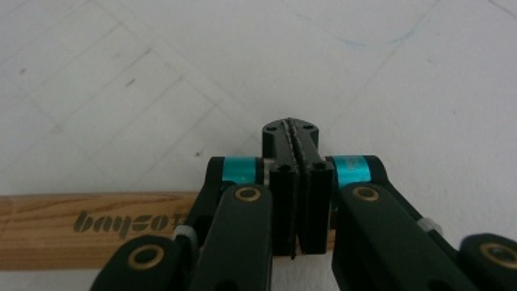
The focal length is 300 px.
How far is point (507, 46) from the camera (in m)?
0.140
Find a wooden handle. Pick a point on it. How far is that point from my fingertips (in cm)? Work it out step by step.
Where the fingertips would meet: at (279, 151), depth ≈ 11.2 cm
Wooden handle: at (28, 231), depth ≈ 9.6 cm
Ahead = object depth - fingertip depth = 9.6 - 11.2 = -1.6 cm
Right of the fingertips ≈ -8.1 cm
Down from the fingertips ≈ 2.5 cm
Distance = sqrt(ahead^2 + right^2 + down^2) = sqrt((-1.6)^2 + (-8.1)^2 + 2.5^2) = 8.6 cm
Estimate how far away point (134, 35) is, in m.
0.130
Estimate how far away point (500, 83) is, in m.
0.133
